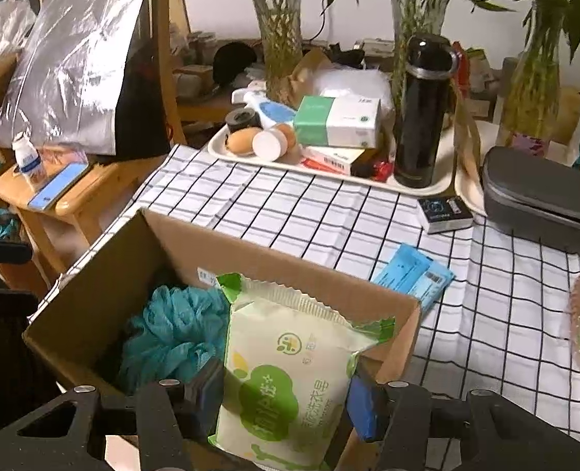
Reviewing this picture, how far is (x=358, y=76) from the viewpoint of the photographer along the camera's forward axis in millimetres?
697

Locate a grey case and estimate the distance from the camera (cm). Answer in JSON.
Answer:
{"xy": [546, 201], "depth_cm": 43.1}

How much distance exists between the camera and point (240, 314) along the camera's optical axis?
12.0 centimetres

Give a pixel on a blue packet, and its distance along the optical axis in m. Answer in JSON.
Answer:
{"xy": [413, 273], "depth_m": 0.455}

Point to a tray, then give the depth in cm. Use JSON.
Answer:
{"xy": [341, 175], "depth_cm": 59.4}

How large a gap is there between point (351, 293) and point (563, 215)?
37.0 cm

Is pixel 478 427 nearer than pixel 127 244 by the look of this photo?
Yes

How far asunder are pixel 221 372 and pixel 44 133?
893 millimetres

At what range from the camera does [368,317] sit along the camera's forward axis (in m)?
0.272

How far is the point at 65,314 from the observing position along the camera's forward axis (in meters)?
0.277

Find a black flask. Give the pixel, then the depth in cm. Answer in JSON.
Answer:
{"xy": [423, 109], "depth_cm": 49.4}

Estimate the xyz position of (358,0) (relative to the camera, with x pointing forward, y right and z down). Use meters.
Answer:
(1.002, 0.206, -0.719)

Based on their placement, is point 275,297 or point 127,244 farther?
point 127,244

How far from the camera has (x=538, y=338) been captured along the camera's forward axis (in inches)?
14.96

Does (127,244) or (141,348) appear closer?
(141,348)

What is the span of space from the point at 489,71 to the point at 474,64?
46 millimetres

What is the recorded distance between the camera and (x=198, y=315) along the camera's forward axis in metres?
0.316

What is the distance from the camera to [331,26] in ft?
3.672

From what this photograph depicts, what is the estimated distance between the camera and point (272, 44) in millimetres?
680

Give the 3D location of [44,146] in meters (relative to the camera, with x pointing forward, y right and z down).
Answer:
(0.768, -0.581, -0.229)

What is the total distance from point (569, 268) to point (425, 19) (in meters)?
0.433
